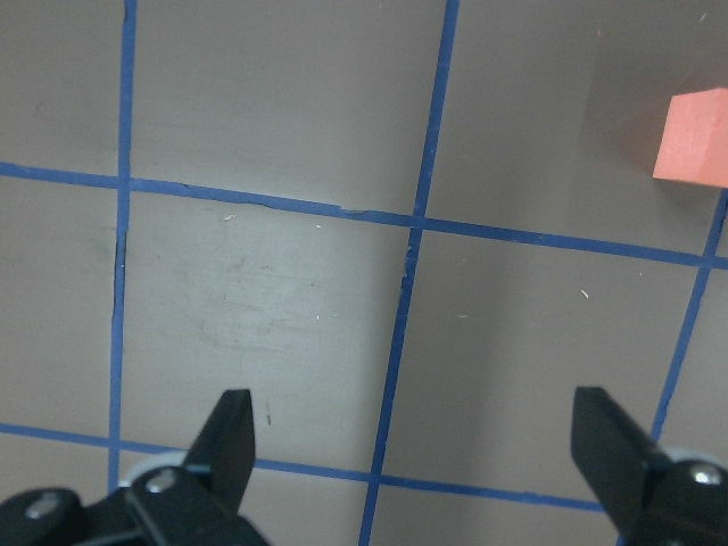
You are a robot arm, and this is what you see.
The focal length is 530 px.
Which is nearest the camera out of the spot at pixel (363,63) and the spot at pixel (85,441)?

The spot at pixel (363,63)

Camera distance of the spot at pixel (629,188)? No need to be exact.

42cm

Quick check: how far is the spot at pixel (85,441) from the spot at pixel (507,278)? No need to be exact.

41cm

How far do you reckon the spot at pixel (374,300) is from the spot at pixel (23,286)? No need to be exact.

30cm

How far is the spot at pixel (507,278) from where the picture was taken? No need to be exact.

44cm

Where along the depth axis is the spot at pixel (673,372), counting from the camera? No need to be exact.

46cm

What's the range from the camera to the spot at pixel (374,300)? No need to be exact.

45cm

